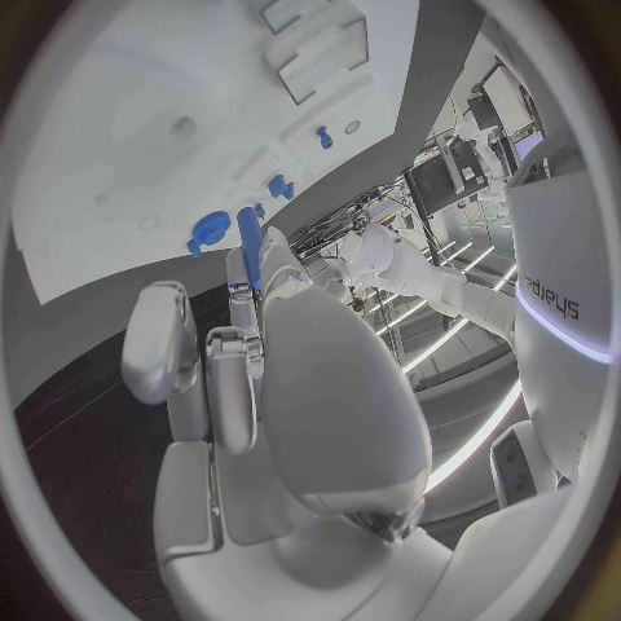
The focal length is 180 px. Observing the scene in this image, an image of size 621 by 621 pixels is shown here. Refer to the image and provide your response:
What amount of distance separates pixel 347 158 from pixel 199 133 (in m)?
0.255

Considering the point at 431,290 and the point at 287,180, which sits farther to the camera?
the point at 431,290

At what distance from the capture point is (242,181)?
0.628 ft

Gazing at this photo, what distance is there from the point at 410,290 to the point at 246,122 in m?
0.428

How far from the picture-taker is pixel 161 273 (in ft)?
0.864

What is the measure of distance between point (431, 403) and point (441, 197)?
261.1 cm

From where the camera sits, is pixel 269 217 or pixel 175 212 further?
pixel 269 217

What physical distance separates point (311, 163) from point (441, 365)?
3662 mm

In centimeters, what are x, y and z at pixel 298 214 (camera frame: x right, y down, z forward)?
(-1.9, -21.5, 45.7)

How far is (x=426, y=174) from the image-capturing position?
93.8 centimetres

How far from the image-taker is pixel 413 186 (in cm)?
50.4

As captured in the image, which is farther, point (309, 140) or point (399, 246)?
point (399, 246)

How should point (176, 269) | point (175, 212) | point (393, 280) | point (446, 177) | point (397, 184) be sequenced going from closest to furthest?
point (175, 212)
point (176, 269)
point (393, 280)
point (397, 184)
point (446, 177)

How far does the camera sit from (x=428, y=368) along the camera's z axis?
274.2 cm

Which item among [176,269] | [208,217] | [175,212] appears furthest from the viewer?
[176,269]

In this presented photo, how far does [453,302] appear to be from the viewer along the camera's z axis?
0.401m

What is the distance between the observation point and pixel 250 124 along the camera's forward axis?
11.8cm

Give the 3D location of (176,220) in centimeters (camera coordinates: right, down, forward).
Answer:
(-16.3, -9.2, 17.6)

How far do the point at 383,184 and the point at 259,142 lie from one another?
1.920ft

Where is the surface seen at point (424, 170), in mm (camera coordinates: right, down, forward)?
(878, -823, 936)

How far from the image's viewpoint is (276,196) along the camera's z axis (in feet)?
0.745

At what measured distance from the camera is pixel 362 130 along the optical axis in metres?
0.193

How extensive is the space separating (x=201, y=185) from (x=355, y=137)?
218mm
